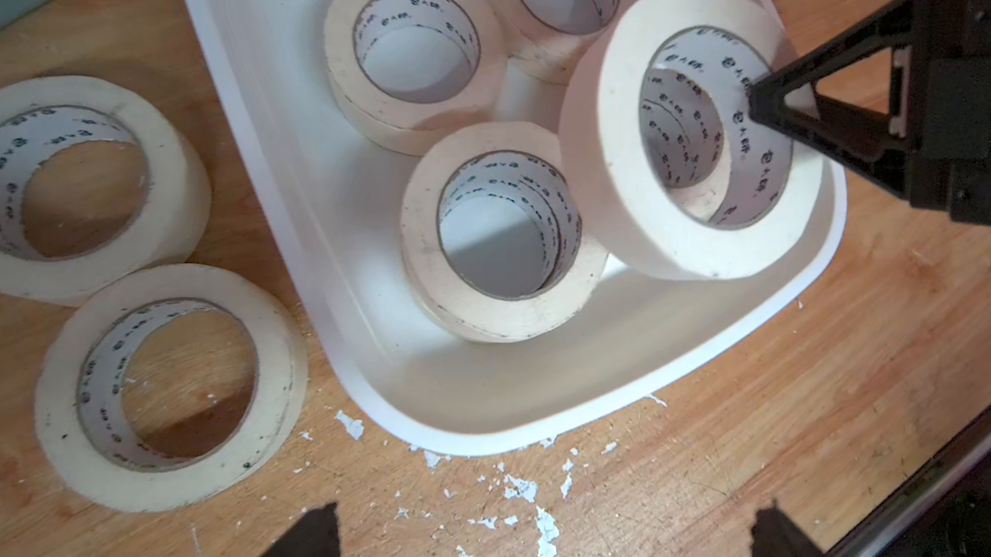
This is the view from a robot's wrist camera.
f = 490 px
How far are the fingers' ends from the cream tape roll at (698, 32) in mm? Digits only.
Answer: 206
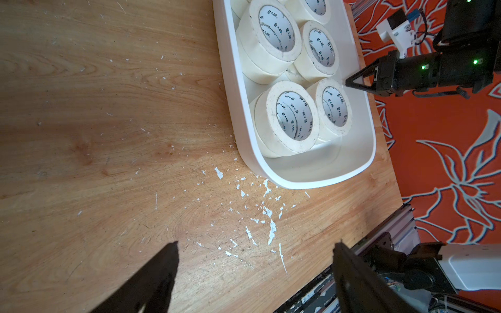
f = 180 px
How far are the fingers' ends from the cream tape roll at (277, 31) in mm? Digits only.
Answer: 343
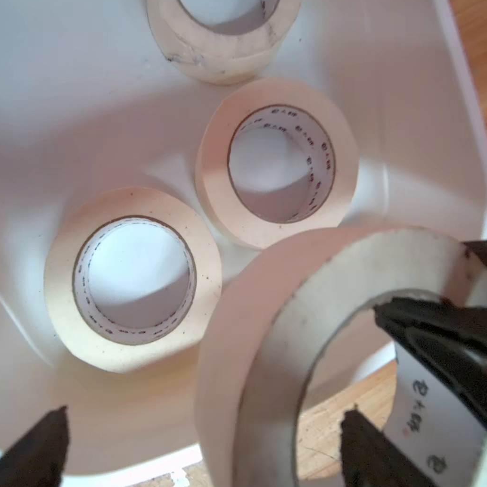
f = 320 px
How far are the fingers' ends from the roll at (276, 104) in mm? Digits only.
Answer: 172
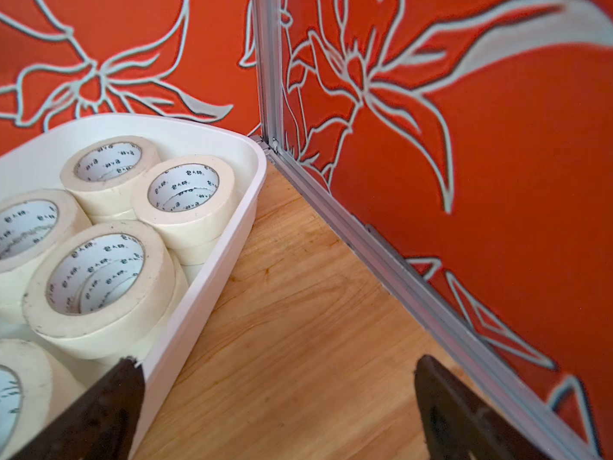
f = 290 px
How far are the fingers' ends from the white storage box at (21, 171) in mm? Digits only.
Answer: 385
